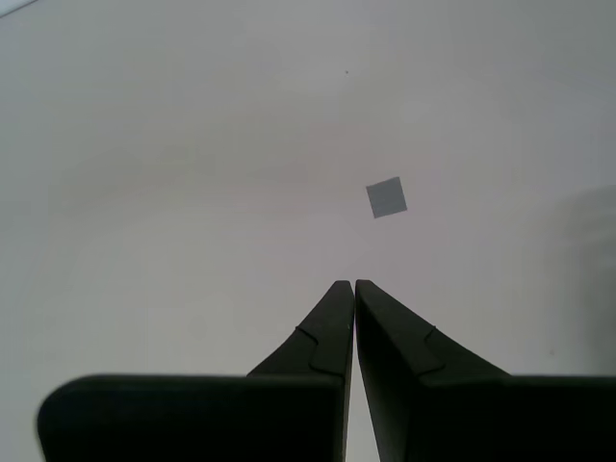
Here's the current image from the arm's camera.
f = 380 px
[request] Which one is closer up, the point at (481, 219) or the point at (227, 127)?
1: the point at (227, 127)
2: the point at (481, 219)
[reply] 2
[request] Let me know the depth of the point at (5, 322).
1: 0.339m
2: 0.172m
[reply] 1
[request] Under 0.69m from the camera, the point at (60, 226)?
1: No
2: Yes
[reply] 2
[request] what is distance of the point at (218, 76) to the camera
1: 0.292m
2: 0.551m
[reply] 1
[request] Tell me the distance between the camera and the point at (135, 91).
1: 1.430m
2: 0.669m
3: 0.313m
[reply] 3
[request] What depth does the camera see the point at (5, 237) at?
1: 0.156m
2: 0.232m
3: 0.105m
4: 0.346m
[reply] 4
